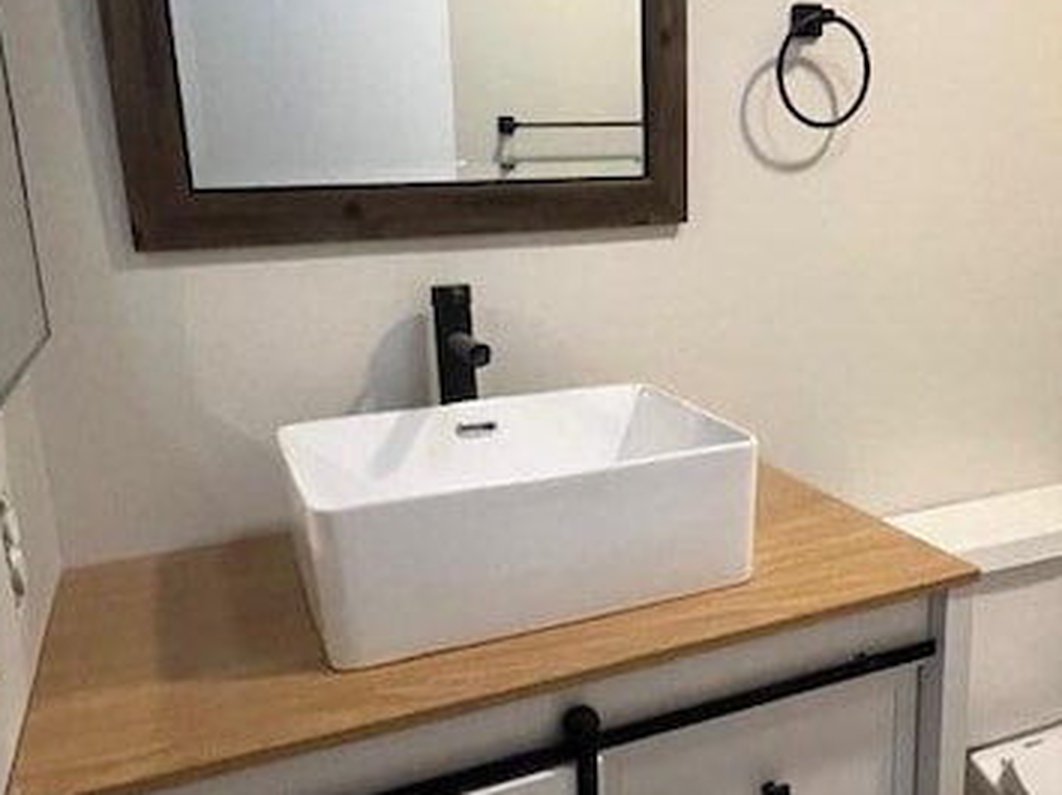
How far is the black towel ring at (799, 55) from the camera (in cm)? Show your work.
Opposite edges: (821, 3), (822, 137)
True span ≈ 19.6 cm
Span in pixels = sqrt((822 - 821)^2 + (137 - 3)^2) = 134 px
Focal length ≈ 1000 px
Depth = focal length * true span / span in pixels = 1000 * 19.6 / 134 = 146.3 cm
